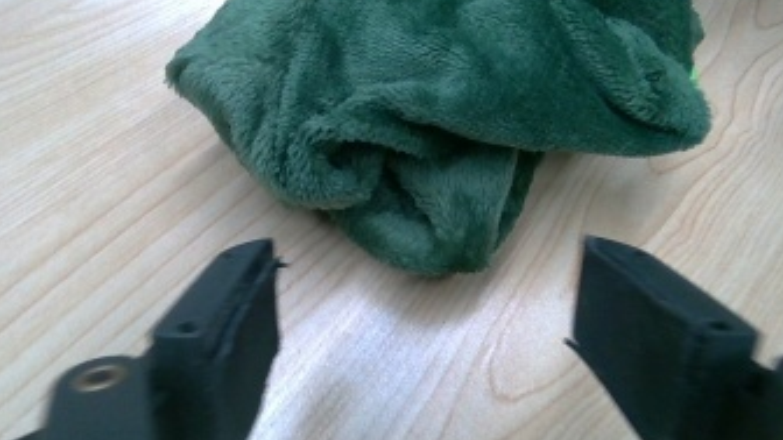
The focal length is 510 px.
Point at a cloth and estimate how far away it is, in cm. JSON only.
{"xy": [390, 82], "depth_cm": 12.9}
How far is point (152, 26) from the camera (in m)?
0.21
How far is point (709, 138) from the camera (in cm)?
18.1
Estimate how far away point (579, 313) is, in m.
0.10
